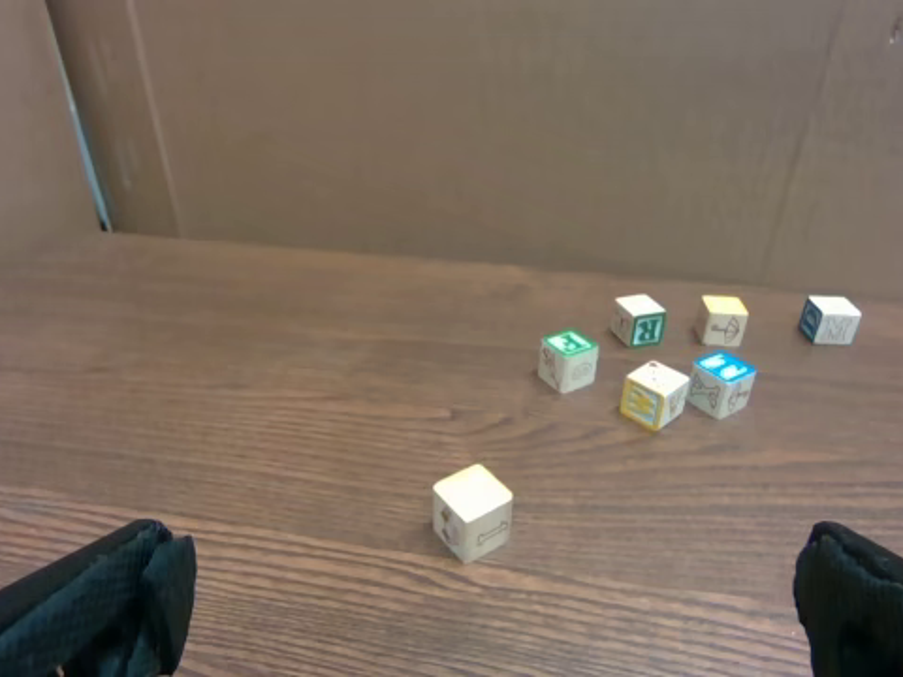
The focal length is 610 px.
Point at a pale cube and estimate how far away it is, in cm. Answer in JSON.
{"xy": [475, 499], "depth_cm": 29.6}
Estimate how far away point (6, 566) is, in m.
0.292
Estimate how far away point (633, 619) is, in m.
0.275
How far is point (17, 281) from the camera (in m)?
0.570
